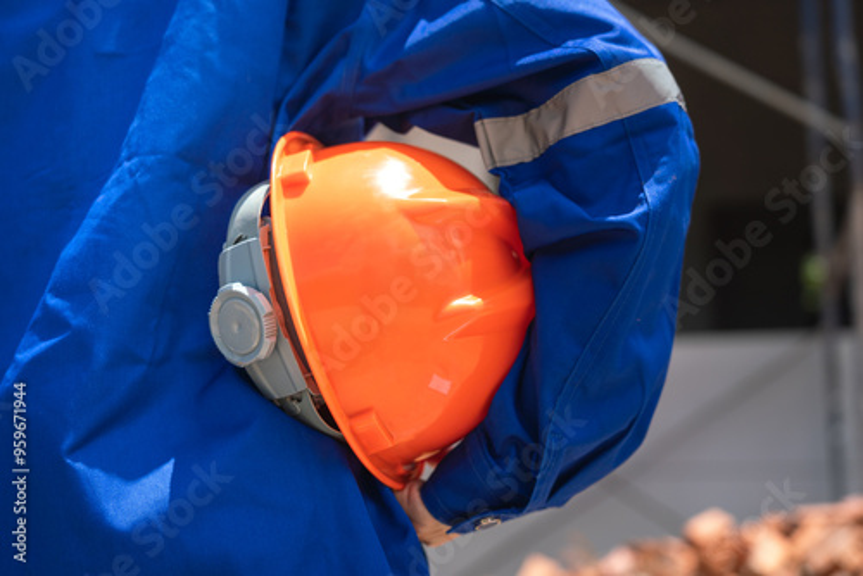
What's the z-distance of the silver reflective tape from the camera? Relative to the camera, the silver reflective tape sits at a depth of 867 millimetres.
What distance is the orange safety helmet from the camera at? Looking through the camera, the orange safety helmet is about 859 millimetres away.
Where along the depth axis is the point at <192, 483>, counting from the camera? The point at <192, 483> is at a depth of 851 millimetres.
Please report the distance between the lens and the point at <449, 402>. The point at <449, 402> has a depth from the camera of 891 millimetres.
What's the straight distance from the point at <102, 345> over to the orange safety helmet at pixel <373, 295>? The straight-line distance between the point at <102, 345> and the orange safety helmet at pixel <373, 295> is 169 millimetres.
I want to know how far the point at <102, 345> is from the camera. The point at <102, 345> has a depth from the camera of 859 millimetres.
